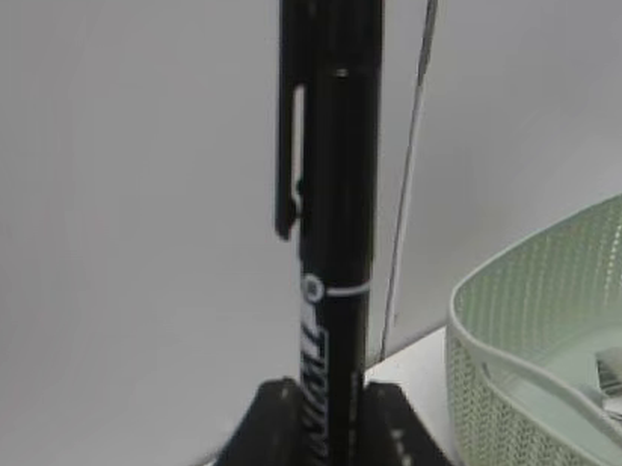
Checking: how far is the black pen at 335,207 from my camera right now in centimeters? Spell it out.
Nine centimetres.

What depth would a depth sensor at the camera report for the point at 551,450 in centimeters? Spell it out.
Thirty centimetres.

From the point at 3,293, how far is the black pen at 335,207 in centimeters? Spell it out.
Twenty centimetres.

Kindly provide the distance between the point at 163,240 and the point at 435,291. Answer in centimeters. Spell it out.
Twenty-one centimetres.

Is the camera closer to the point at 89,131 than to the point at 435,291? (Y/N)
Y.

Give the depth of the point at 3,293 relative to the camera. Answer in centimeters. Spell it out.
Twenty-six centimetres.

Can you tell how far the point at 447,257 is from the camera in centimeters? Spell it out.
Forty-five centimetres.

